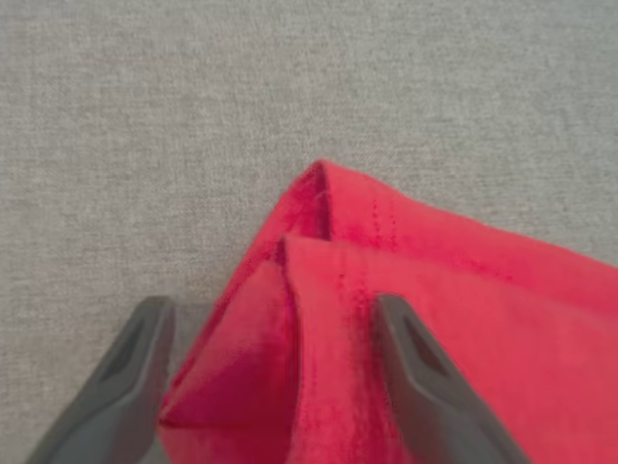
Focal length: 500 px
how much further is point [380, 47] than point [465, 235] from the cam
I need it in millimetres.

27 mm

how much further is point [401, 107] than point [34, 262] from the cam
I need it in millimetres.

40 mm

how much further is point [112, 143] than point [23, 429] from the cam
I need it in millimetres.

25 mm

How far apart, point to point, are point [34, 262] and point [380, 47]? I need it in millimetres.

119 mm

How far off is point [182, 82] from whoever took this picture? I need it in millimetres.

142 mm

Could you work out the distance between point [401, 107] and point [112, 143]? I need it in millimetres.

85 mm

